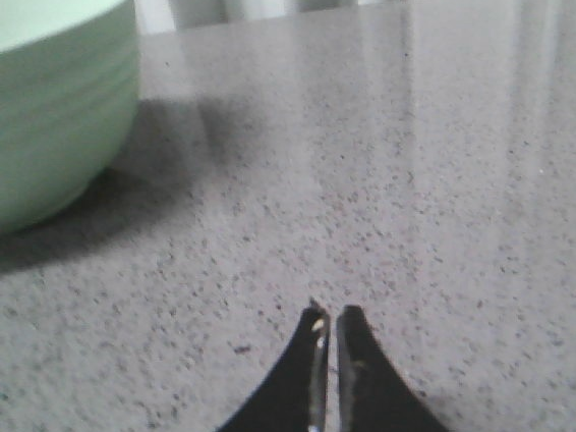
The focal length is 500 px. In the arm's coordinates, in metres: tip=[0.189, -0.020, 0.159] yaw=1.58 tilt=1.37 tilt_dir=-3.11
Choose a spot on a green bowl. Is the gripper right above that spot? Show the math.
Green bowl: pixel (68, 38)
Where the gripper would land: below the image
Offset right in the image ≈ -0.098 m
Offset up in the image ≈ 0.130 m
Image right, in the arm's axes = (cos(yaw), sin(yaw)) = (cos(1.58), sin(1.58)) = (-0.009, 1.000)
Image up, in the arm's axes = (-sin(yaw), cos(yaw)) = (-1.000, -0.009)
Move = offset right * image right + offset up * image up = -0.098 * (-0.009, 1.000) + 0.130 * (-1.000, -0.009) = (-0.129, -0.099) m
Goal = tip + move = (0.189, -0.020) + (-0.129, -0.099) = (0.060, -0.119) m
Length of the move = sqrt((-0.129)^2 + (-0.099)^2) = 0.163 m
Lined up (within 0.02 m)? 0.163 >= 0.02, so no
